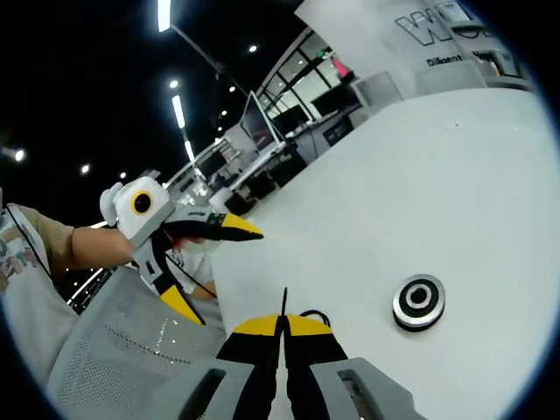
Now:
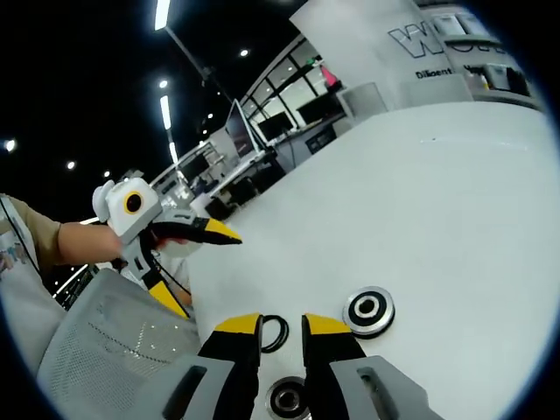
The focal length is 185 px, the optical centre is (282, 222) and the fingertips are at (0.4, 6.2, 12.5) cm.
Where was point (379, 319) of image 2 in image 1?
[431, 310]
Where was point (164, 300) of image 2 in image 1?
[176, 305]
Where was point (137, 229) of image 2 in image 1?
[149, 231]
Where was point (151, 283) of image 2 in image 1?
[163, 287]
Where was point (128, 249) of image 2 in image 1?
[139, 252]
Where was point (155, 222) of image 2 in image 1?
[167, 222]
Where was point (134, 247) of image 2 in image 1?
[145, 249]
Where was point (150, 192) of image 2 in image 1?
[160, 192]
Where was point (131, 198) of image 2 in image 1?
[139, 198]
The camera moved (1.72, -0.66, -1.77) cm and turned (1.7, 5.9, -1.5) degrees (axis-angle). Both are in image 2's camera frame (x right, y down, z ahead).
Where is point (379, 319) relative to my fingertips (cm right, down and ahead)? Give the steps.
In image 1: (431, 310)
Lens distortion: too large to triangulate
Depth by eye ≈ 10.8 cm
Right of the camera ≈ 7.1 cm
Down from the camera ≈ 7.0 cm
From the fingertips = (right, down, depth) − fingertips = (7.1, 7.0, 10.8) − (0.4, 6.2, 12.5) = (6.7, 0.8, -1.7) cm
Is that point where the fingertips would close? no
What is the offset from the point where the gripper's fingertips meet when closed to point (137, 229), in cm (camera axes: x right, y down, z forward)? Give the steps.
In image 1: (149, 231)
Lens distortion: too large to triangulate
Depth by eye ≈ 17.7 cm
Right of the camera ≈ -17.8 cm
Down from the camera ≈ 0.9 cm
From the fingertips = (right, down, depth) − fingertips = (-17.8, 0.9, 17.7) − (0.4, 6.2, 12.5) = (-18.2, -5.3, 5.2) cm
Is that point where the fingertips would close? no
